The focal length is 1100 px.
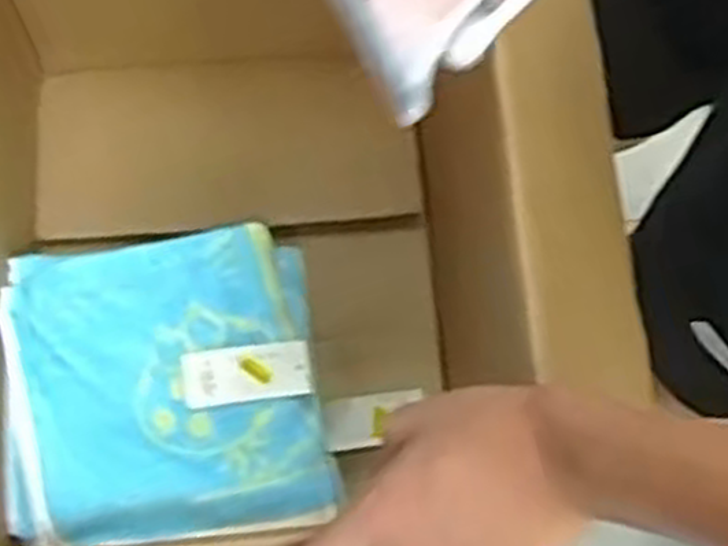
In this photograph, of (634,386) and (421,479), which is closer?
(421,479)

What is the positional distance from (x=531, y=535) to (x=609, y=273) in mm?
210

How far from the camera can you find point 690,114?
97.9cm

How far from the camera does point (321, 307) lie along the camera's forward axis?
0.83 metres

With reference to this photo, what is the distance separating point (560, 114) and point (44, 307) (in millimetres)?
344

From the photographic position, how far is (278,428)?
0.70 metres

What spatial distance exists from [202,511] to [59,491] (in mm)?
89

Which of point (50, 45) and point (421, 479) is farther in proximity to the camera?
point (50, 45)

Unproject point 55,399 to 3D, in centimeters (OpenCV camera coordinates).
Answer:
(-19.5, 8.0, 69.1)

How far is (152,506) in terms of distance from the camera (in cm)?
66.5

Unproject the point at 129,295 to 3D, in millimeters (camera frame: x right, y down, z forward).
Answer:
(-152, 15, 707)

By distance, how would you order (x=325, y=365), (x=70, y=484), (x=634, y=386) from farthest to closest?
(x=325, y=365)
(x=70, y=484)
(x=634, y=386)

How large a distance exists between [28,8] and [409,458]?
0.54m

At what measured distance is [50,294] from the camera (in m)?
0.70

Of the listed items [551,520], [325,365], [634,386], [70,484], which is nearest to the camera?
[551,520]

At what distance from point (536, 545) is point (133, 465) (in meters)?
0.30

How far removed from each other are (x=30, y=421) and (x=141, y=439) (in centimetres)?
7.9

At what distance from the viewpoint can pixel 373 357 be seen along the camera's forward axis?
798 mm

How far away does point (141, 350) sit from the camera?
27.84 inches

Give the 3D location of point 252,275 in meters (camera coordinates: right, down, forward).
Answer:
(-0.073, 0.001, 0.722)

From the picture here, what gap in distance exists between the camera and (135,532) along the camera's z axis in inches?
25.93

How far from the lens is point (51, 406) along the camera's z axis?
27.12 inches

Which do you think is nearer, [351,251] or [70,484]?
[70,484]
